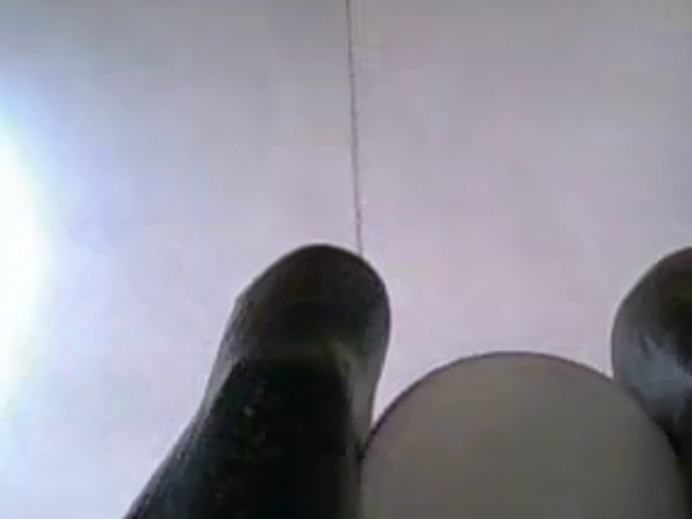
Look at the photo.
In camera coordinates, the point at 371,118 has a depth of 67.0 cm.
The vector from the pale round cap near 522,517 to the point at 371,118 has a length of 60.6 cm.
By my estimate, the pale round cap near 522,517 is 7.5 cm from the camera.
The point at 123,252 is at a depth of 73.4 cm.
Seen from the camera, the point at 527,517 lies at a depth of 7.5 cm.
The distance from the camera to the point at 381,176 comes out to 67.7 cm.
